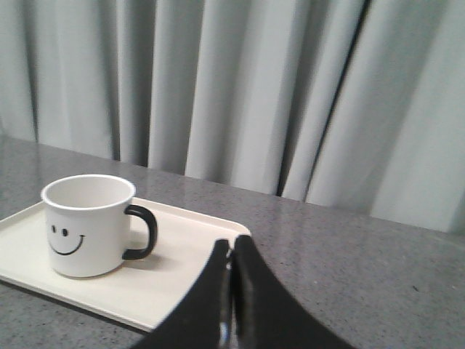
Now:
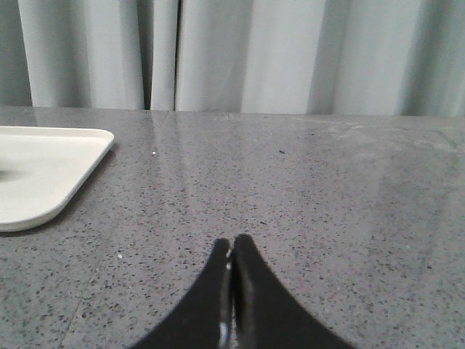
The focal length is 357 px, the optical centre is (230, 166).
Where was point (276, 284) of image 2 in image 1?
on the gripper
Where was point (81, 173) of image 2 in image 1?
hidden
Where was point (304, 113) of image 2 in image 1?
[448, 230]
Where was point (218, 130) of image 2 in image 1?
[349, 240]
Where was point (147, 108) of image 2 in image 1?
[280, 193]
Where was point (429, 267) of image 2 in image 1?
out of view
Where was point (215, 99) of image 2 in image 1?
[348, 197]
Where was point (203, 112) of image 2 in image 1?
[334, 209]
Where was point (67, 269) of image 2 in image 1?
out of view
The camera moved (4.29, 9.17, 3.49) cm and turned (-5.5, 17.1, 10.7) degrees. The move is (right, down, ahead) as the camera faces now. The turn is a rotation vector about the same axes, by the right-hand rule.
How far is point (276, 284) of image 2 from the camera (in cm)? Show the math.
Match in image 1: it moves with the camera, so can't triangulate
Estimated depth ≈ 8.3 cm
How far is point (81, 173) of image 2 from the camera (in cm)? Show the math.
Match in image 1: hidden, so can't triangulate
Estimated depth ≈ 37.7 cm
